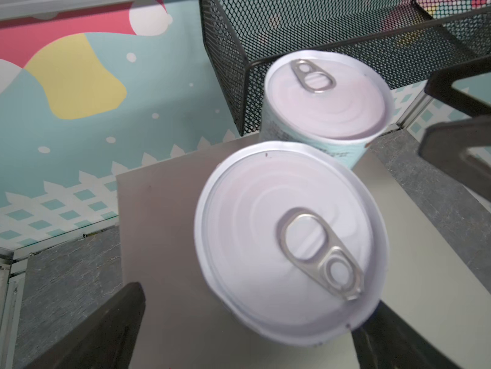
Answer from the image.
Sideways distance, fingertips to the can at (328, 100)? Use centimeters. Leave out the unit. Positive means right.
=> +5.1
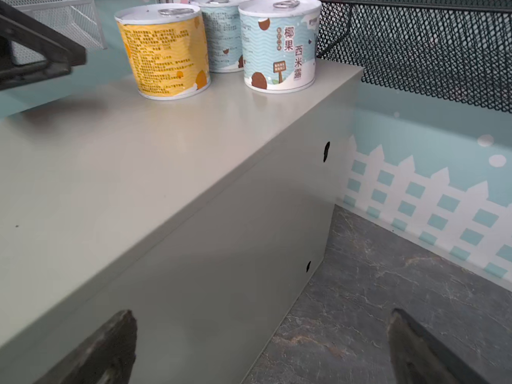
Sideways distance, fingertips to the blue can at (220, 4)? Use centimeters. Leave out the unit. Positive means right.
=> -3.8
